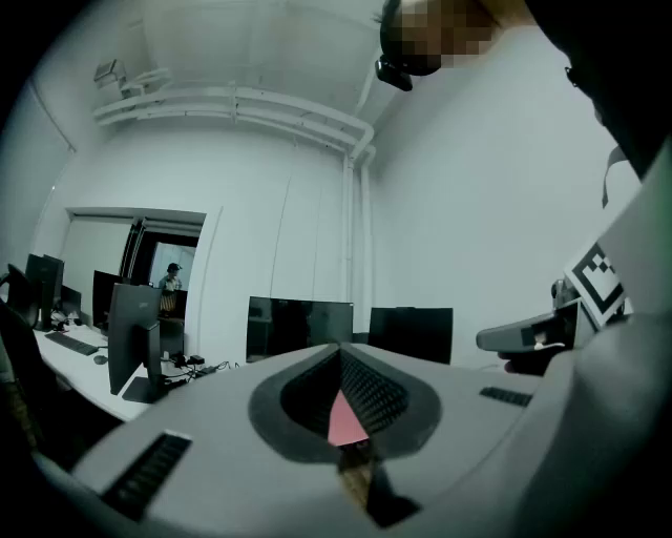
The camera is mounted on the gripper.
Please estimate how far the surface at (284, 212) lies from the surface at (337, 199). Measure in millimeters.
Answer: 521 millimeters.
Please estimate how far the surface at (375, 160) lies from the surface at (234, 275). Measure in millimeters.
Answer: 2057 millimeters.
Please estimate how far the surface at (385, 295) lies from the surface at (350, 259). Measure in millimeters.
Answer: 474 millimeters.
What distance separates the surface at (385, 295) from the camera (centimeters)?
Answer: 136.0 centimeters.
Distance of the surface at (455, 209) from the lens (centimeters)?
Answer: 88.1 centimeters.
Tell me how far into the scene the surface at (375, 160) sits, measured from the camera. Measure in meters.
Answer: 1.785 meters.
